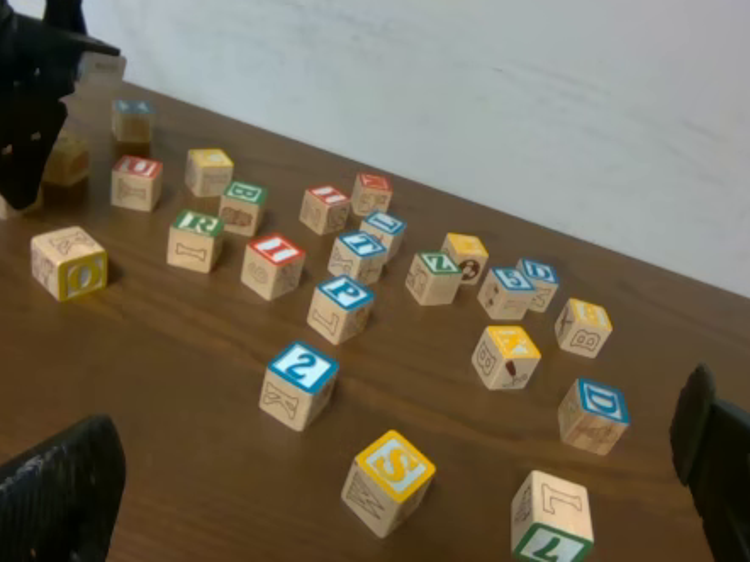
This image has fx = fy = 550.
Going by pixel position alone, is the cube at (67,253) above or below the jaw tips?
Above.

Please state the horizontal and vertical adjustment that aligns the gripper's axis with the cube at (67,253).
186 mm to the left / 60 mm down.

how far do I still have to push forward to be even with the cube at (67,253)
213 mm.

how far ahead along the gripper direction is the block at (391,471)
117 mm.

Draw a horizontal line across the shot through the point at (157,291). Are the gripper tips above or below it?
Below.

